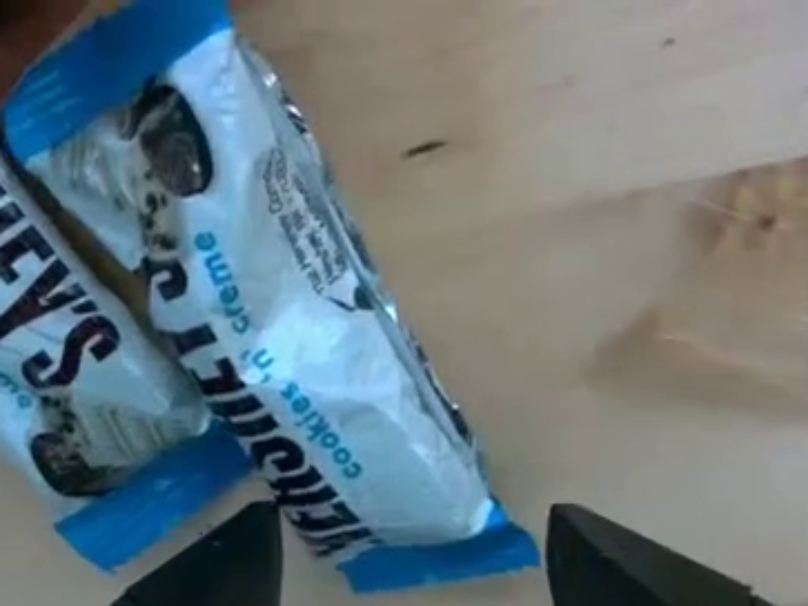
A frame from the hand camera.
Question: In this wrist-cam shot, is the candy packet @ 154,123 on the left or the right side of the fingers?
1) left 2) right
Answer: 1

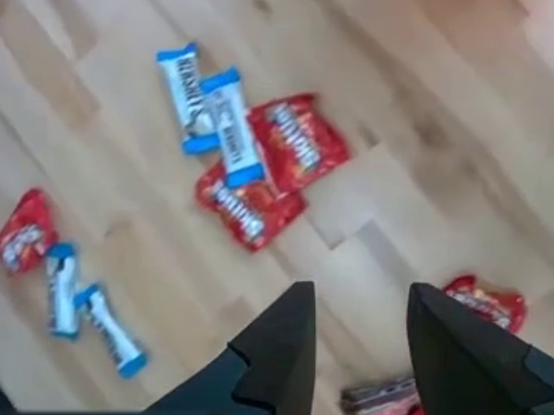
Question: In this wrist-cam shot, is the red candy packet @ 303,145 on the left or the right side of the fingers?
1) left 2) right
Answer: 1

